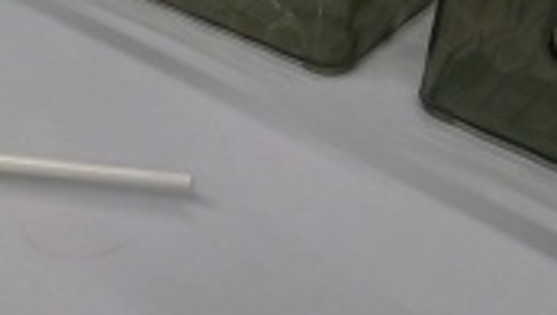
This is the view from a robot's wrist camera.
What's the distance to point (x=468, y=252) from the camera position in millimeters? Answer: Approx. 188 millimeters.
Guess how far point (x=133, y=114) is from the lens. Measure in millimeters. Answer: Approx. 230 millimeters.
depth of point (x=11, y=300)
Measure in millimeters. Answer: Approx. 173 millimeters.
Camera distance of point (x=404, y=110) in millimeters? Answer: Approx. 230 millimeters.
